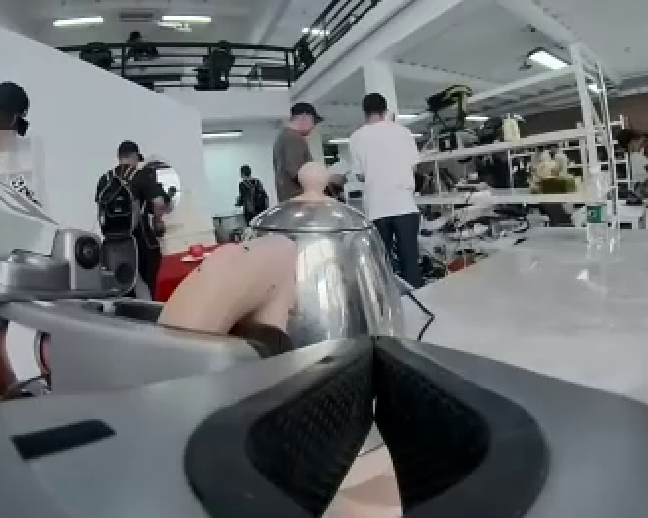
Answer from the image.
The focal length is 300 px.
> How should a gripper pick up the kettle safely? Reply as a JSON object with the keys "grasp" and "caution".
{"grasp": "Close the jaws firmly around the side handle and lift with the kettle upright.", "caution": "Avoid the body, which may be hot, and don't lift by the lid knob, as the lid may come off."}
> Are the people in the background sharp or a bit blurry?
A bit blurry
> What's the depth of point (451,68) in this frame (meters)?
Roughly 3.57 metres.
> What's the distance between point (538,52) and point (240,155) (meters)?
Roughly 4.97 metres.
> What's the z-distance of point (445,16) from the camera (meters)?
Roughly 1.84 metres.
> How far away does the kettle seen at (313,267) sit from the point where this was shot (meters)?
Roughly 0.19 metres.
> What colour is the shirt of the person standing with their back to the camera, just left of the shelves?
White
